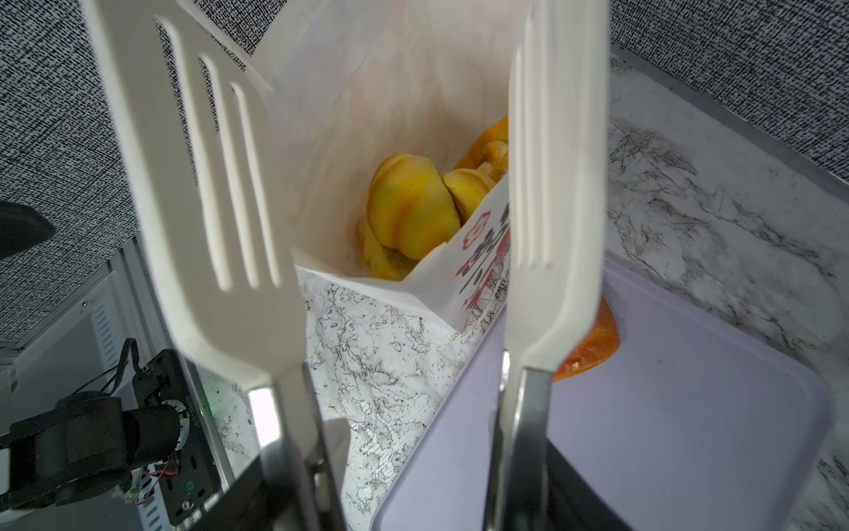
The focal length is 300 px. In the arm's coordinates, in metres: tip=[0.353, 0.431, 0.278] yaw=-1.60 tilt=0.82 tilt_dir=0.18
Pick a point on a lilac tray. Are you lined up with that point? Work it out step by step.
Lilac tray: at (691, 426)
Spot straight below the gripper: (458, 381)
Gap right in the image ≈ 0.211 m
Gap up in the image ≈ -0.035 m
Image right, in the arm's axes = (cos(yaw), sin(yaw)) = (cos(-1.60), sin(-1.60)) = (-0.029, -1.000)
Image up, in the arm's axes = (-sin(yaw), cos(yaw)) = (1.000, -0.029)
Move = gap right · image right + gap up · image up = 0.211 · (-0.029, -1.000) + (-0.035) · (1.000, -0.029) = (-0.041, -0.210) m
Target = tip + move = (0.353, 0.431) + (-0.041, -0.210) = (0.312, 0.221) m
Length of the move = √((-0.041)² + (-0.210)²) = 0.214 m
Lined up (within 0.02 m)? 0.214 ≥ 0.02, so no
